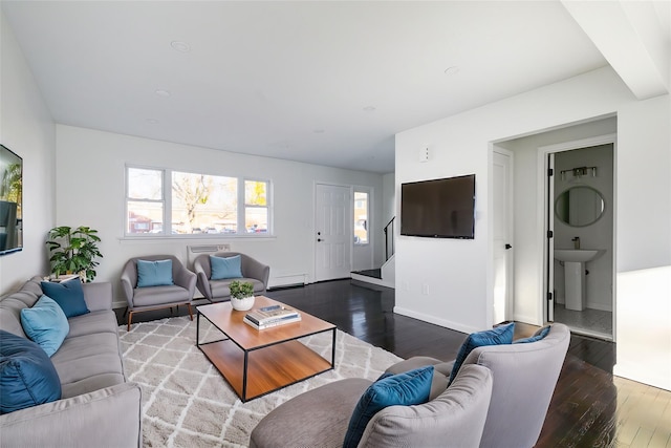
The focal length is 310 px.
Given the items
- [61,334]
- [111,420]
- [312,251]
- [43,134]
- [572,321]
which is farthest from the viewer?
[312,251]

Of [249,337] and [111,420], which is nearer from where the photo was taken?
[111,420]

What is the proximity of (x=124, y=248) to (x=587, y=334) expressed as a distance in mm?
6167

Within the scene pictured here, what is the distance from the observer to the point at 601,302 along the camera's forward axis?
4465 millimetres

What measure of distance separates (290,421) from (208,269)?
381 cm

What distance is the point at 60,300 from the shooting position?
2.53m

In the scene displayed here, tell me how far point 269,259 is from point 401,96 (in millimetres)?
3953

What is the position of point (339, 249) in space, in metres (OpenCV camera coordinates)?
(0.08, 0.57, 6.98)

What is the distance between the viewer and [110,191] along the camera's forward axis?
4488 mm

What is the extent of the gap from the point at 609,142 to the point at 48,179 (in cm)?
633

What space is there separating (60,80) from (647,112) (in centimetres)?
508

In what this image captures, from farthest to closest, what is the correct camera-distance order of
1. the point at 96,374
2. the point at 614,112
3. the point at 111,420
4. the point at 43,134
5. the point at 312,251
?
the point at 312,251 → the point at 43,134 → the point at 614,112 → the point at 96,374 → the point at 111,420

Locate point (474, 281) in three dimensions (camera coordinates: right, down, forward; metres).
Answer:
(1.58, 0.66, 3.51)

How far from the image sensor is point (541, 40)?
2.20 meters

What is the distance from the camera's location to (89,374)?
1729 millimetres

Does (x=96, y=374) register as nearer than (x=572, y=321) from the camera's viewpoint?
Yes

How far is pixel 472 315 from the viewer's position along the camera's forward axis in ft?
11.6

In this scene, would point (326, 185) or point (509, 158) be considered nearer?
point (509, 158)

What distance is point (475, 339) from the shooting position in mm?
1404

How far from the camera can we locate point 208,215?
5.40 m

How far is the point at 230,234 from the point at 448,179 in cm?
378

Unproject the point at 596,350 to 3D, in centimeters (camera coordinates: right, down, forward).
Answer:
(259, 126, 306)

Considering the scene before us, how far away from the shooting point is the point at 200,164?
17.1 ft
